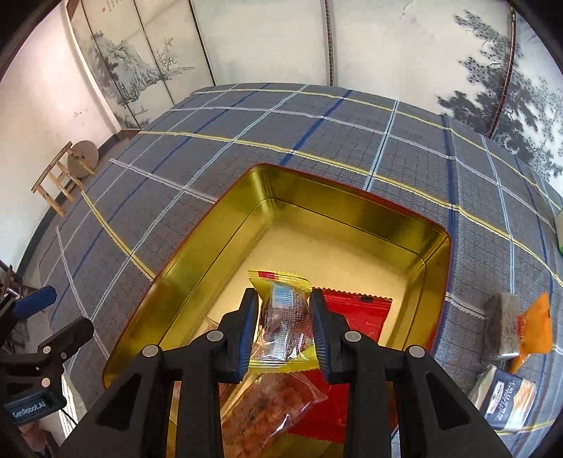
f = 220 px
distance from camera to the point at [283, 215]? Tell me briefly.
Roughly 8.2 in from the viewpoint.

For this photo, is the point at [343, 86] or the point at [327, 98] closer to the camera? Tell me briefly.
The point at [327, 98], by the look of it.

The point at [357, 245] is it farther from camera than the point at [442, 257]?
Yes

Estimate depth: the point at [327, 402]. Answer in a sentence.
The camera is 4.3 in from the point at [327, 402].

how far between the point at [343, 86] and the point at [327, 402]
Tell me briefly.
About 28.0 in, straight-line.

